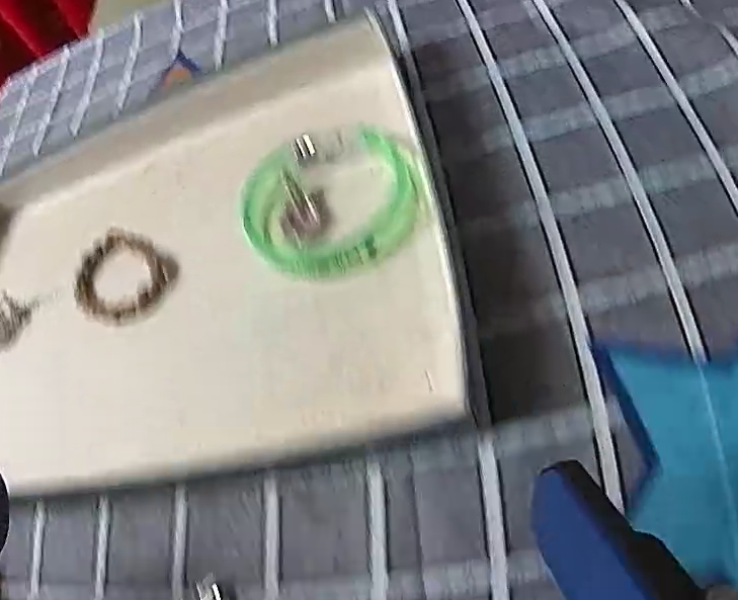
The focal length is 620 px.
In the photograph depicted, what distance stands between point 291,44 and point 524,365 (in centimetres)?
19.9

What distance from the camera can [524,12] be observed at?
0.975 feet

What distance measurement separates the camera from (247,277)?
26.6 cm

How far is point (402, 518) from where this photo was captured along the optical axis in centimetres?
19.8

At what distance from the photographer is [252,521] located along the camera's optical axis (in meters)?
0.21

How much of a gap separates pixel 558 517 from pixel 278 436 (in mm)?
142

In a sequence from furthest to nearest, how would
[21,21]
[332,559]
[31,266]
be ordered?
[21,21]
[31,266]
[332,559]

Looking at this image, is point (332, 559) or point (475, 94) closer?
point (332, 559)

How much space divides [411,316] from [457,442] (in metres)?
0.05

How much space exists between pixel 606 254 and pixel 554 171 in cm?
4.5

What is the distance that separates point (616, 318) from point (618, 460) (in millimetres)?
50

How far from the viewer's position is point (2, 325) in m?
0.31

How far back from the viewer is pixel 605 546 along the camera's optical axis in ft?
0.27

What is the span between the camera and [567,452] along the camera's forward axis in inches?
7.53

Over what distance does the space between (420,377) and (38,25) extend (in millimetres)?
860

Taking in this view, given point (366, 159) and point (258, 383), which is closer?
point (258, 383)

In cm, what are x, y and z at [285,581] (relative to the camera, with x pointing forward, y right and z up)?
(19.8, -2.6, -9.7)

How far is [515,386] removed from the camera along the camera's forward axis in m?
0.21

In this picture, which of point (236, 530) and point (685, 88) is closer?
point (236, 530)

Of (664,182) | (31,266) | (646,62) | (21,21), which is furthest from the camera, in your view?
(21,21)

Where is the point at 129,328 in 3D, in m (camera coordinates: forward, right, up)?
(0.275, -0.111, -0.014)

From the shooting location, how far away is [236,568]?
0.20 metres

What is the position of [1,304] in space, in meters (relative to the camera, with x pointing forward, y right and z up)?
(0.321, -0.214, -0.003)
